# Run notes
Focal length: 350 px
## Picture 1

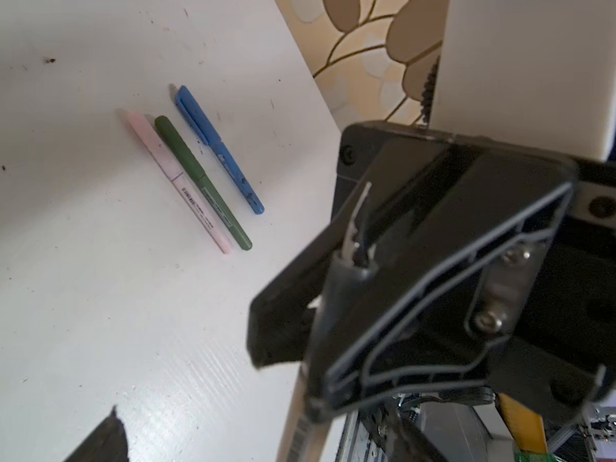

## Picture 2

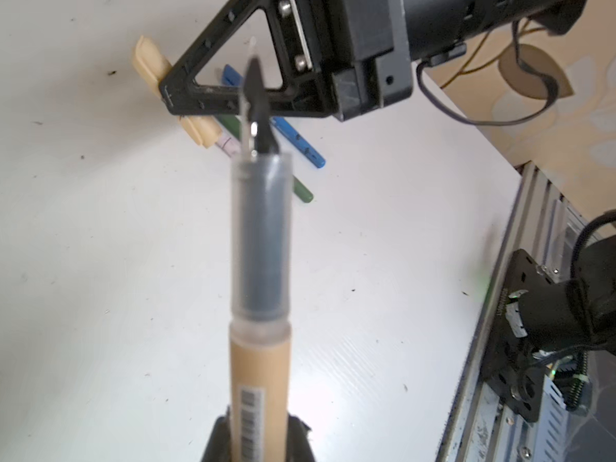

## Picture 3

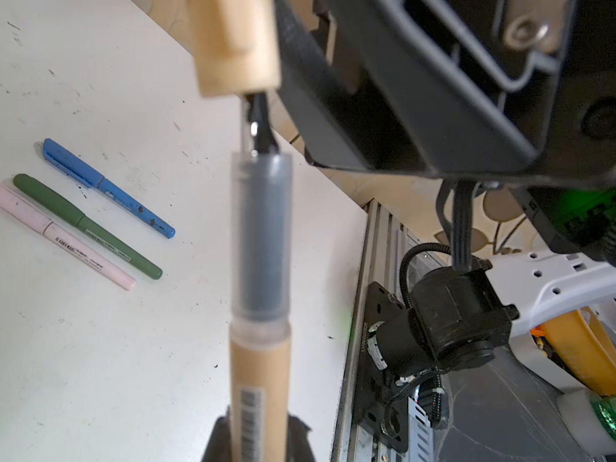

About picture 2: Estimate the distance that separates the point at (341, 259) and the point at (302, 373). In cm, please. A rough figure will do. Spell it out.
Eleven centimetres
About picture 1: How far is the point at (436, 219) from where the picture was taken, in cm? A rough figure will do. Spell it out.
Nine centimetres
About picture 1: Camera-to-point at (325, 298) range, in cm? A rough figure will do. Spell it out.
Eight centimetres
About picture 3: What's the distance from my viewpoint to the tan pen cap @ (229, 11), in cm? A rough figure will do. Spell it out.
Five centimetres
